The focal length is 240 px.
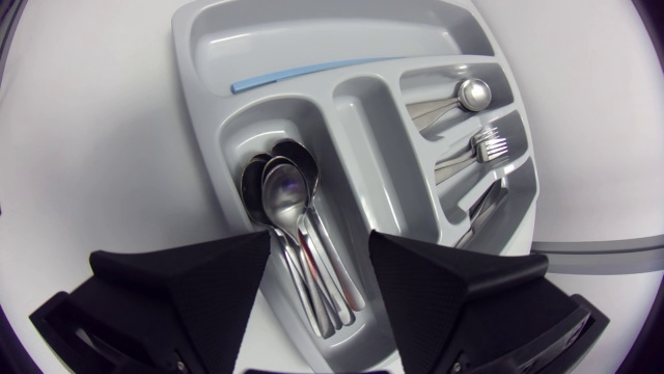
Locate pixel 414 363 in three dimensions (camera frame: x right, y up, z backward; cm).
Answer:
(3.5, -7.2, -6.4)

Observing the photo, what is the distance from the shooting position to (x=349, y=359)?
0.137 metres

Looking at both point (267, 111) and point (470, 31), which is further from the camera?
point (470, 31)

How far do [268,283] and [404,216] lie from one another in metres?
0.109

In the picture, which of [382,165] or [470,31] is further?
[470,31]

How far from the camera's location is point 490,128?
0.248 metres

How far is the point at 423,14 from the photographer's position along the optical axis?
212 millimetres

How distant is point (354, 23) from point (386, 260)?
0.207 metres

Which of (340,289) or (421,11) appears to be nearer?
(340,289)

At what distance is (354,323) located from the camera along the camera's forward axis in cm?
15.6

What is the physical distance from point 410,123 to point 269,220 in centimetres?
10.7

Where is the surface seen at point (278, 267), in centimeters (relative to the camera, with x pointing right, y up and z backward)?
(-2.7, -5.8, -13.8)

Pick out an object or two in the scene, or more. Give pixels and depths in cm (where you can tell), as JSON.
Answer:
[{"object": "blue strip", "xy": [311, 72]}, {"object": "small spoon", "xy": [473, 95], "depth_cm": 23.7}]

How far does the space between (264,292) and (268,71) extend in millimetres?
145

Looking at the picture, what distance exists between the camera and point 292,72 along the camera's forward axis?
6.27 inches

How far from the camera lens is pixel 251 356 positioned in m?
0.128

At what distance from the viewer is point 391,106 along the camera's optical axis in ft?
0.475

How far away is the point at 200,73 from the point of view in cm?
13.5
